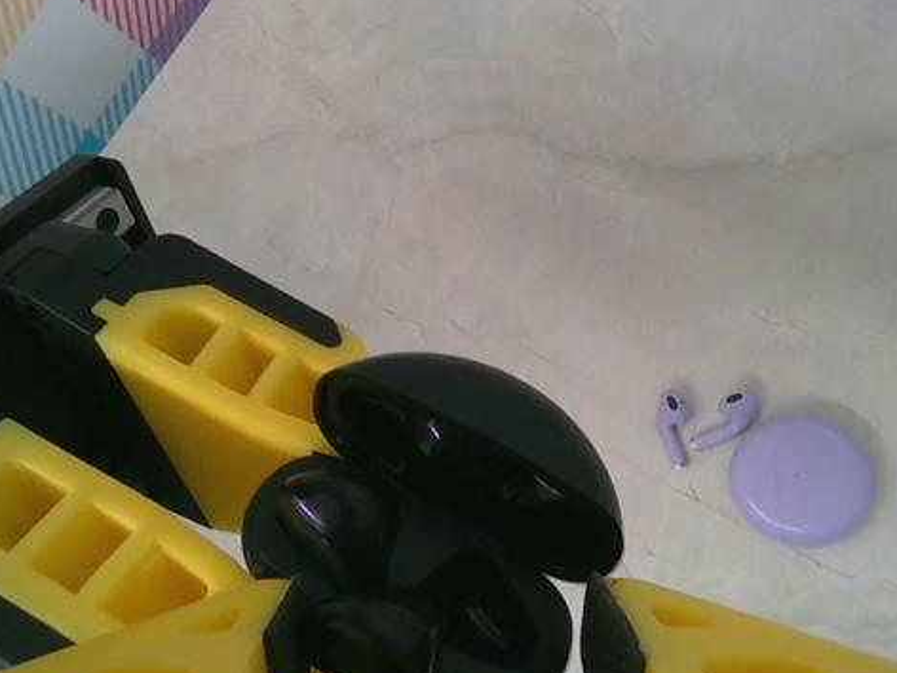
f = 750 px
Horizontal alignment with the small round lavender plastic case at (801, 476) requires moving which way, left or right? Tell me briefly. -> Right, that's it.
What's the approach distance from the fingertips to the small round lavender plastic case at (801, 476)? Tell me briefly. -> Roughly 0.154 metres ahead of the tips.
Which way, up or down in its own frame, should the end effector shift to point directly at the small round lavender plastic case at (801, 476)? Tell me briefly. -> Move down.
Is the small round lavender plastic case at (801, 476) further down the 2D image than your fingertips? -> No.
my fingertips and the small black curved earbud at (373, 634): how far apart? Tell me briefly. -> 0.013 metres from the fingertips.
